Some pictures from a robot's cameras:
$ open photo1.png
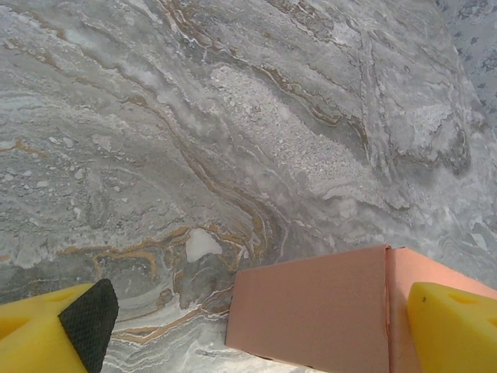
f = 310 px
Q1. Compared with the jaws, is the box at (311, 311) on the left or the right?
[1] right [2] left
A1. [1] right

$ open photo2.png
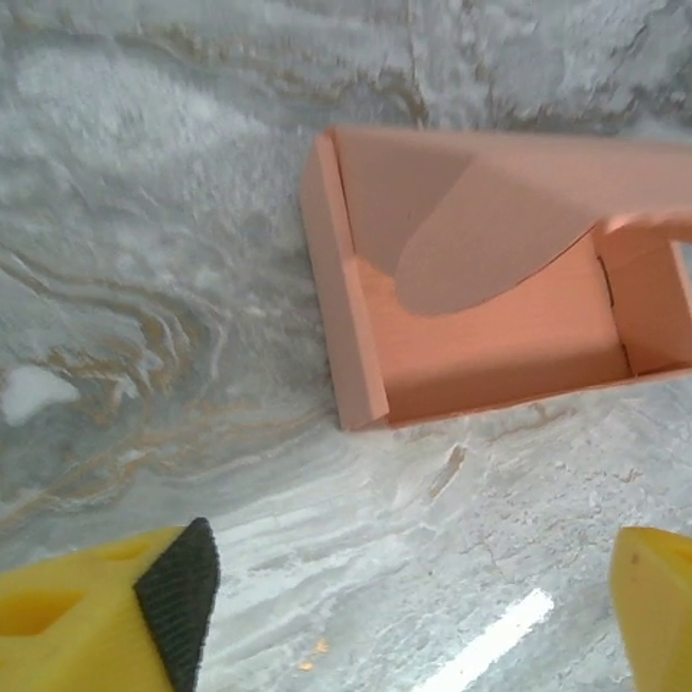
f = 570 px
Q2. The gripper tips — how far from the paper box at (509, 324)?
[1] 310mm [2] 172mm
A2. [2] 172mm

